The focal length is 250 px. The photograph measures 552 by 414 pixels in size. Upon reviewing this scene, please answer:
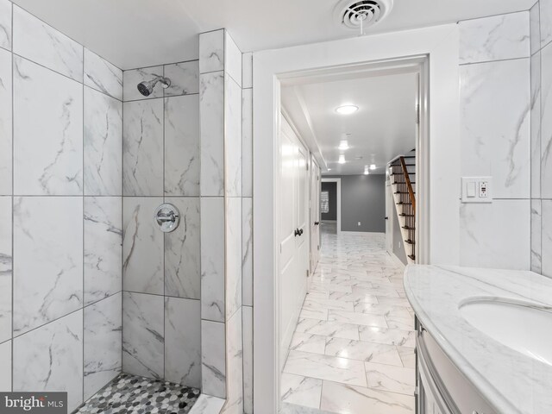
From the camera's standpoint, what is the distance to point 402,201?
479 cm

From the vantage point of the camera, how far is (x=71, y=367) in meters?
1.32

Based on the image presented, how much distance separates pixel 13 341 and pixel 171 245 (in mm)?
756

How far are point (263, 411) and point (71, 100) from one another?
1.96 meters

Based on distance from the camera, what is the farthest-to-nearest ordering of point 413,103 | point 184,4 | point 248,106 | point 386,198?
point 386,198, point 413,103, point 248,106, point 184,4

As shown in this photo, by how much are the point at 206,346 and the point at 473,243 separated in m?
1.37

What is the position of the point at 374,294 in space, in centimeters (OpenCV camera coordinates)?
(132, 117, 340)

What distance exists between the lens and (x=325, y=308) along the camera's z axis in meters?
2.99

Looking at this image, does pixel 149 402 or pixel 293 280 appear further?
pixel 293 280

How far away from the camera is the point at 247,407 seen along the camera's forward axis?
4.68 feet

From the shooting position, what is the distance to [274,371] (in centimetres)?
139

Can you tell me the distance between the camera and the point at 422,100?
124 cm

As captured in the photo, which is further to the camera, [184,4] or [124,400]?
[124,400]

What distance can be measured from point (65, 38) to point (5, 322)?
1.36m

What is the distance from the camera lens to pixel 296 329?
8.34 ft

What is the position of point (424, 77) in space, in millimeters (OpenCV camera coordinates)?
(713, -622, 1222)

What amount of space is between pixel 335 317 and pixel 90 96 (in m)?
2.81

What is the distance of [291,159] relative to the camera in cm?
241

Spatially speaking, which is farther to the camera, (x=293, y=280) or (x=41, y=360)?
(x=293, y=280)

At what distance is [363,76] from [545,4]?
716 millimetres

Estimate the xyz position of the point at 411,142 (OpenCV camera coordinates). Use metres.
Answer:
(2.06, -0.97, 3.86)

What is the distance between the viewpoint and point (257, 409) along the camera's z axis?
142cm

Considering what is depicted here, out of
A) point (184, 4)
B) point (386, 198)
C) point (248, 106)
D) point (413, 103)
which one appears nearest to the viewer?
point (184, 4)
